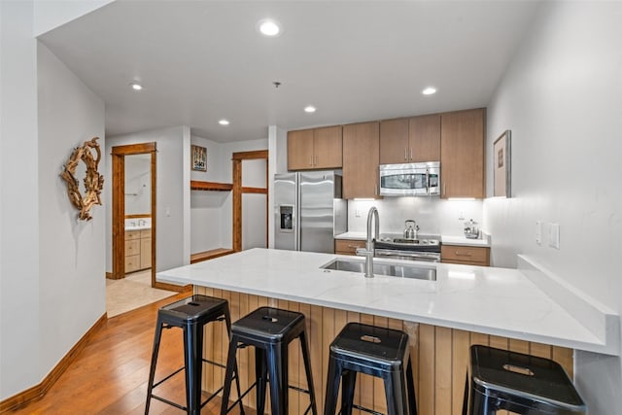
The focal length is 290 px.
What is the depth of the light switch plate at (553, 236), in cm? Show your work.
Edges: (554, 223), (554, 248)
Actual span ≈ 11.8 cm
Span in pixels = 248 − 223 = 25 px
Depth = focal length × actual span / span in pixels = 290 × 11.8 / 25 = 136.9 cm
